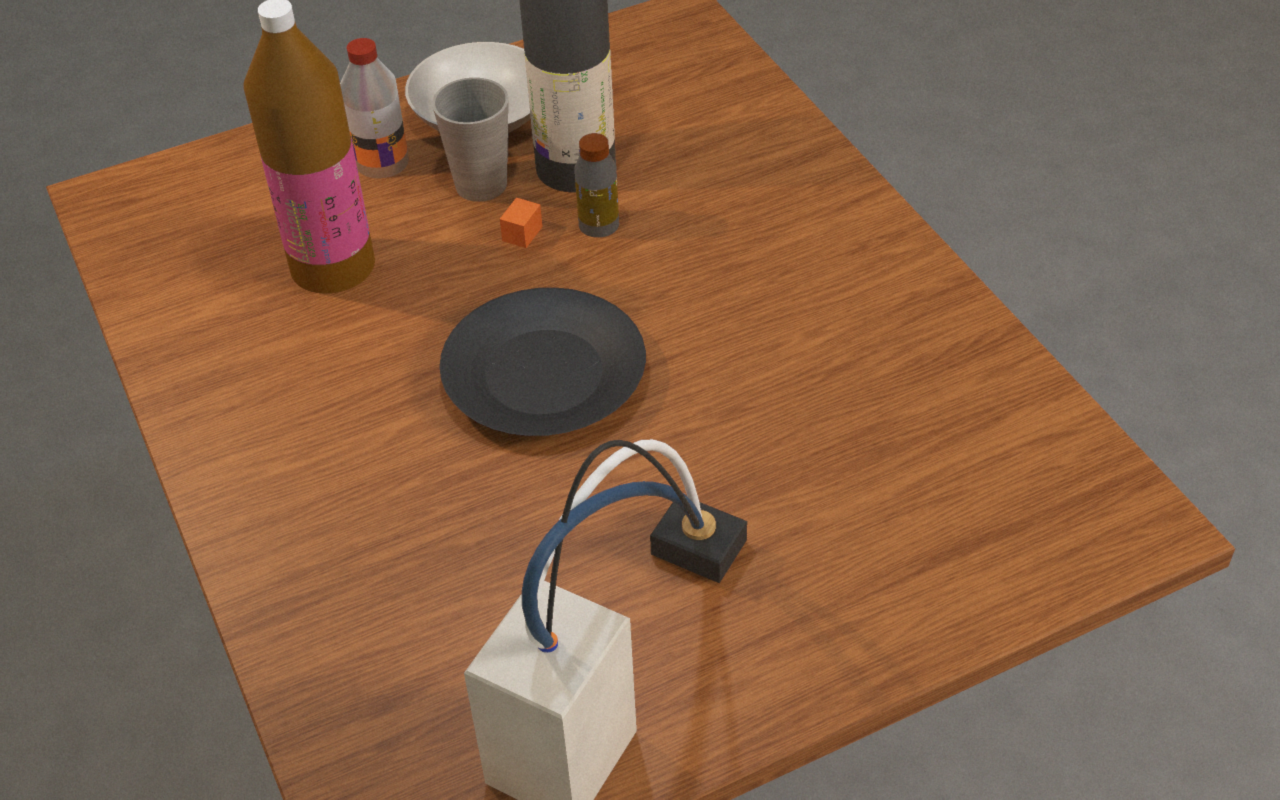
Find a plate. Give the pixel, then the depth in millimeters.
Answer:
(542, 361), 1594 millimeters

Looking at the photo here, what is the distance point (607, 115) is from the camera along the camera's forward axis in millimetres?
1723

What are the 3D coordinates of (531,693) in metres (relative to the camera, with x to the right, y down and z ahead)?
(-0.076, 0.206, 1.157)

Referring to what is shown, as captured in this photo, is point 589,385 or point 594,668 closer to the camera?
point 594,668

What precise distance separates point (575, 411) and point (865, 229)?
39.1 cm

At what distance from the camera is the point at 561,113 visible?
5.556 ft

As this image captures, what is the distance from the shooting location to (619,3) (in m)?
3.536

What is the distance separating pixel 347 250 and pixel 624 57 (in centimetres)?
47.3

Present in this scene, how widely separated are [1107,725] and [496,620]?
1.222m

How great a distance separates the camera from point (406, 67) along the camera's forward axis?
133.91 inches

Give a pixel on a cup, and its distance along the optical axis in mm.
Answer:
(477, 140), 1693 mm

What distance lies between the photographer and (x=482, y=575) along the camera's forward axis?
1426mm

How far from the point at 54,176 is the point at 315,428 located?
1.900 meters

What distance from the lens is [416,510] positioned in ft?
4.846

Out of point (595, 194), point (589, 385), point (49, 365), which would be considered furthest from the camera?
point (49, 365)

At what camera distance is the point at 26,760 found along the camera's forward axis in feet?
7.585

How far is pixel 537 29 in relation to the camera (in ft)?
5.338

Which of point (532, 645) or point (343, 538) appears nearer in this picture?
point (532, 645)

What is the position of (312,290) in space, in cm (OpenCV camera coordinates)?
(-33.3, -11.1, 167.4)
